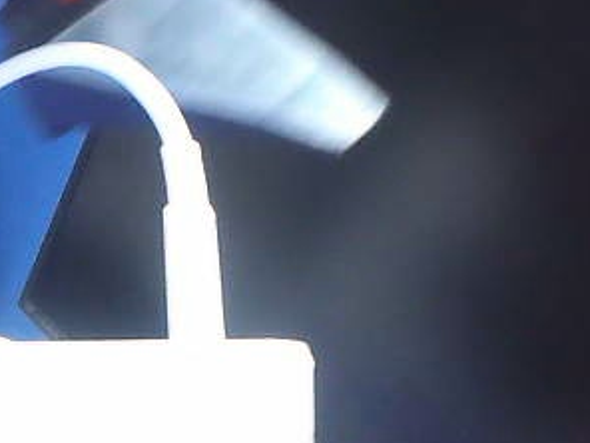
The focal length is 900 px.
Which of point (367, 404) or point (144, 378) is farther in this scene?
point (367, 404)

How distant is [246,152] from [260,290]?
7.0 cm

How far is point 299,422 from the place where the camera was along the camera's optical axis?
3.89 inches

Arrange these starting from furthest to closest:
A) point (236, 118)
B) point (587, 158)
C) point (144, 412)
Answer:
point (587, 158)
point (236, 118)
point (144, 412)

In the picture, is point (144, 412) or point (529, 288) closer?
point (144, 412)

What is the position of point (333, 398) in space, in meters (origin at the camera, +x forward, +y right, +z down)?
(0.444, 0.019, 0.086)

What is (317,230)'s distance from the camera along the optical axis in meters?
0.43

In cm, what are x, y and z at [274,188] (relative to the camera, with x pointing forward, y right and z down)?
(44.4, -1.0, -1.6)

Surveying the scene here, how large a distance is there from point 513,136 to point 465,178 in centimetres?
2.6

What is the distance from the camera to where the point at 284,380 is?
0.323ft

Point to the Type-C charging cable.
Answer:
(186, 236)

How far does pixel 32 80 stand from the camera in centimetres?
18.7

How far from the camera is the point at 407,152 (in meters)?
0.40

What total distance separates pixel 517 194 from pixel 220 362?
11.78 inches

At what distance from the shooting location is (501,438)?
400 mm

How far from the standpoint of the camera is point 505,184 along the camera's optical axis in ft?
1.25

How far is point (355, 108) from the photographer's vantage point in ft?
0.53

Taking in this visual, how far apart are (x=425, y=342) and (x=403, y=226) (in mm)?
53
